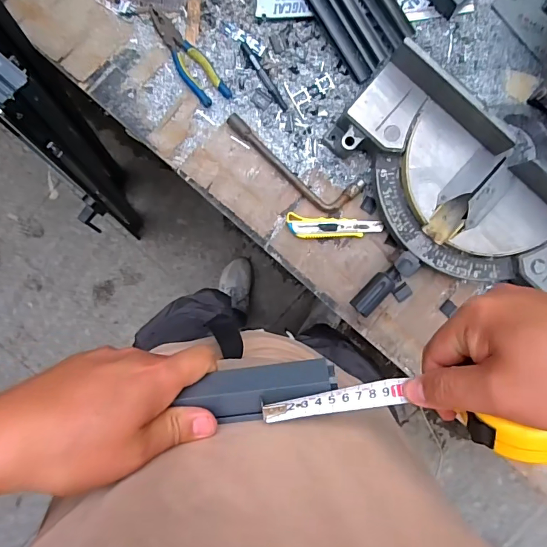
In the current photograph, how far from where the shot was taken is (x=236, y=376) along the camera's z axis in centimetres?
31.4

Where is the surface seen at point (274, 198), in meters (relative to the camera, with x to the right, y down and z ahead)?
(0.002, -0.133, 0.725)

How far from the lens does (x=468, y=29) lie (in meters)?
0.702

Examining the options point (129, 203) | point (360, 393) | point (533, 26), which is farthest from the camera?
point (129, 203)

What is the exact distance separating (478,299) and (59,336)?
57.44 inches

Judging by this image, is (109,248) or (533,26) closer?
(533,26)

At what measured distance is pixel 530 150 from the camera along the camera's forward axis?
0.645m

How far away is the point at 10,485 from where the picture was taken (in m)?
0.229

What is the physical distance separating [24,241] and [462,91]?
1401 mm

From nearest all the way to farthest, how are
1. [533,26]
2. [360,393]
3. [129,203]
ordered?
[360,393] < [533,26] < [129,203]

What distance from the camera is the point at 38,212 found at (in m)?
1.398

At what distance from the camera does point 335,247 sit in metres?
0.730

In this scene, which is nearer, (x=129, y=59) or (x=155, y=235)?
(x=129, y=59)

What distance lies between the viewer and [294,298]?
1.439 m

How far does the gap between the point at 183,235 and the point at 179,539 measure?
1293 millimetres

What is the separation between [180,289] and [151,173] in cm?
40.9

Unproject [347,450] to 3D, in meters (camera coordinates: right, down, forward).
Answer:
(0.053, 0.127, 0.293)

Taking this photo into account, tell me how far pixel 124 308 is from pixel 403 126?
1.119m

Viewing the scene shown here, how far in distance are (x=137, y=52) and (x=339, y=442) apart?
2.361ft

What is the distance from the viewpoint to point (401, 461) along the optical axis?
379 millimetres

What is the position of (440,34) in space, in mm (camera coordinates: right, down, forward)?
(288, -410, 704)

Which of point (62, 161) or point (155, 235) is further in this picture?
point (155, 235)

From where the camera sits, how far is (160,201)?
141.7 centimetres
